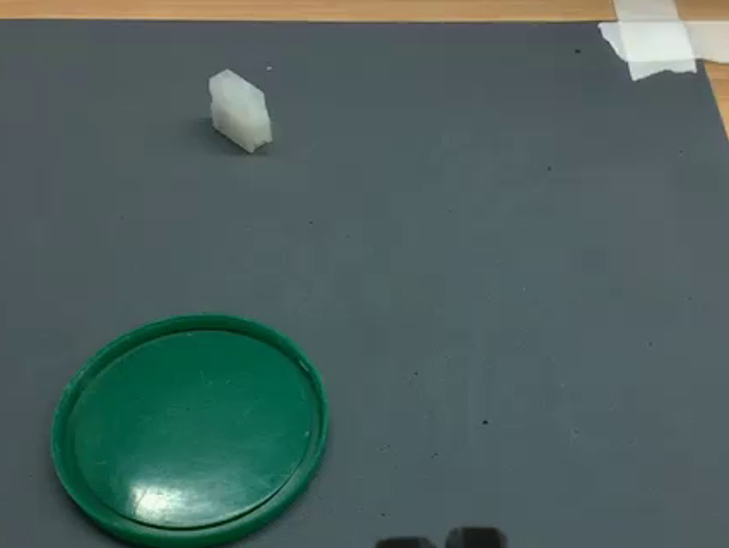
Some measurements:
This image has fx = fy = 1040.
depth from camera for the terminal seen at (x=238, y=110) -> ~42.2 centimeters
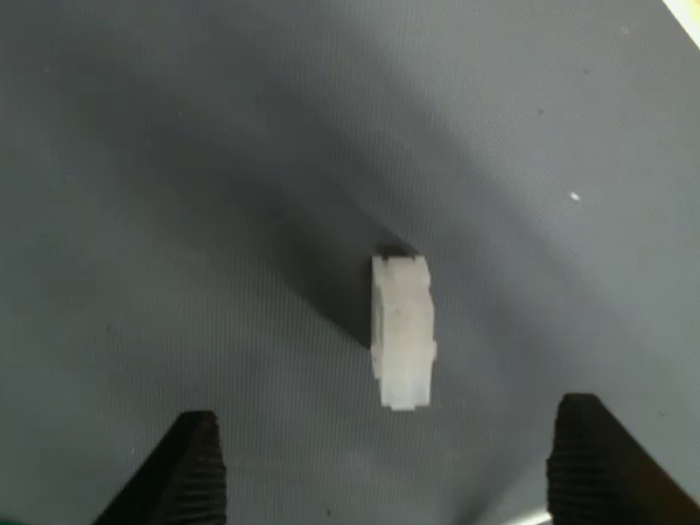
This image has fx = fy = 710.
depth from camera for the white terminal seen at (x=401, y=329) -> ~13.7 centimeters
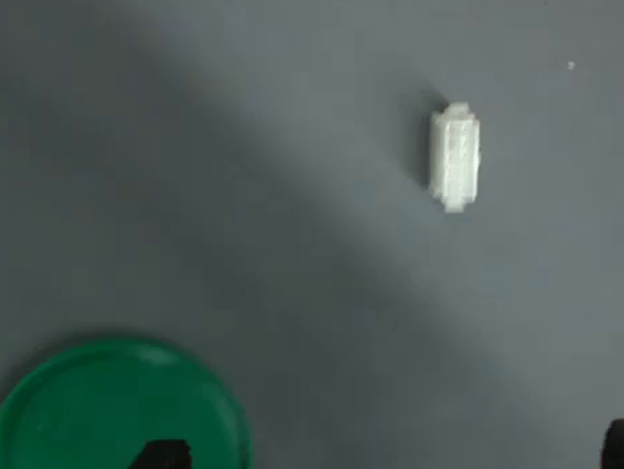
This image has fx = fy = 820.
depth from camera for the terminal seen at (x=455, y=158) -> ~24.0 centimeters
